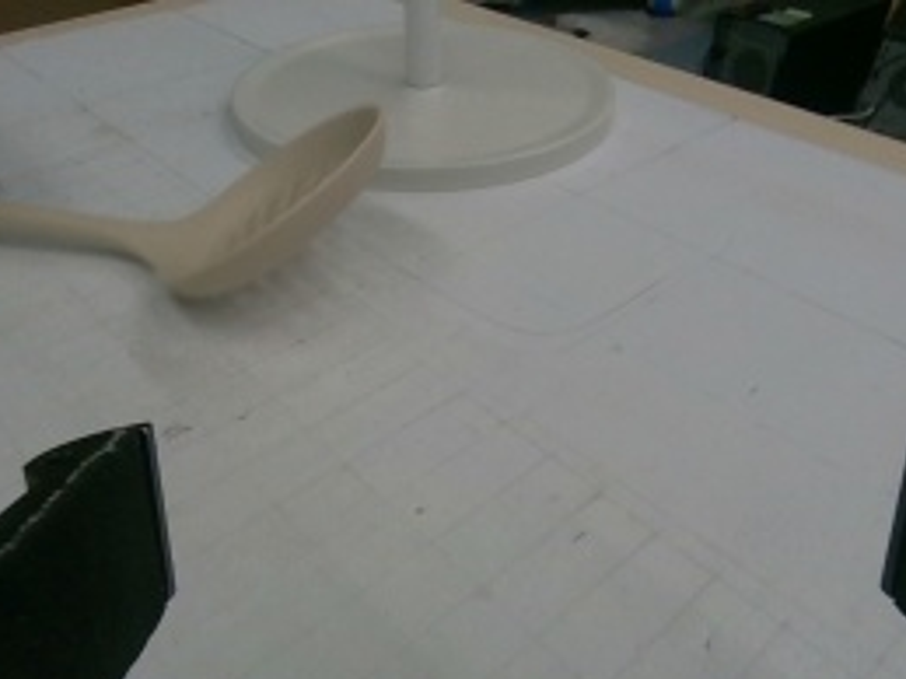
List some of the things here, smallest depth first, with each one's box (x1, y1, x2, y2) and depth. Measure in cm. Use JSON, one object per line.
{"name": "white round stand", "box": [231, 0, 612, 189], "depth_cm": 39.7}
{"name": "black computer tower", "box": [703, 0, 889, 116], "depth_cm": 144.2}

